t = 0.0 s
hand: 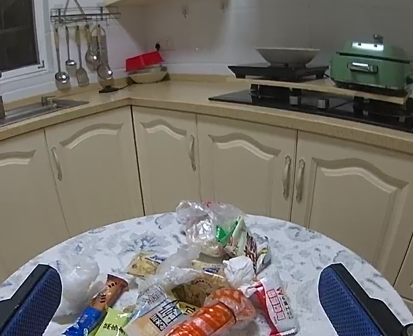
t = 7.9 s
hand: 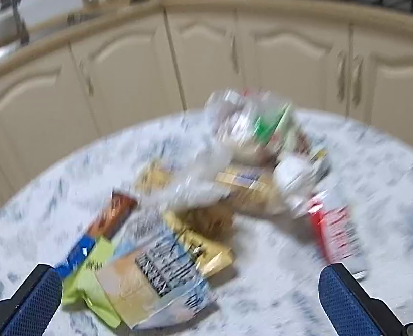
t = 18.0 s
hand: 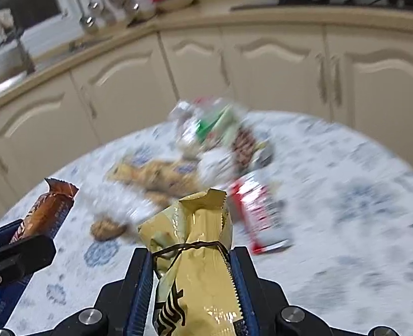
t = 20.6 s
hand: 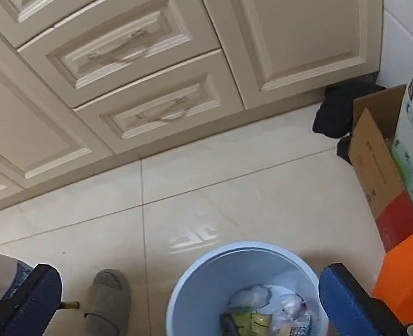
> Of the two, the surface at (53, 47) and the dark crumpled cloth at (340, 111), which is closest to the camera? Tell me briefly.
The surface at (53, 47) is closer to the camera.
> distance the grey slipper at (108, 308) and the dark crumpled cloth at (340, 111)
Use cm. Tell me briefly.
roughly 81.8 cm
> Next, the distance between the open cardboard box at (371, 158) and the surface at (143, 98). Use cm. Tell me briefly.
I get 57.0 cm.
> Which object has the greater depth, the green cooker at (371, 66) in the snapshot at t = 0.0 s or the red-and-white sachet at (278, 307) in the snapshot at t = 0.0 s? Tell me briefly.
The more distant is the green cooker.
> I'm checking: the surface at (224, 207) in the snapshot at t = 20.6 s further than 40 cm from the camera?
Yes
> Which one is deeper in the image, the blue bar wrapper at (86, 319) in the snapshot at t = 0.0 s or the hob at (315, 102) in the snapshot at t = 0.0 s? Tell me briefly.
The hob is further.
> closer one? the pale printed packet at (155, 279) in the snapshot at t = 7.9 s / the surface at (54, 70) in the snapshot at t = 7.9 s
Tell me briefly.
The pale printed packet at (155, 279) in the snapshot at t = 7.9 s, I think.
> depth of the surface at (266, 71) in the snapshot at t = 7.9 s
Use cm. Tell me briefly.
The depth is 98.0 cm.
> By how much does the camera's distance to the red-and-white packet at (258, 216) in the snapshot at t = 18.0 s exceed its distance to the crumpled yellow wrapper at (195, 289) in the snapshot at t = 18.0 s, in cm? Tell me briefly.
By about 17.3 cm.
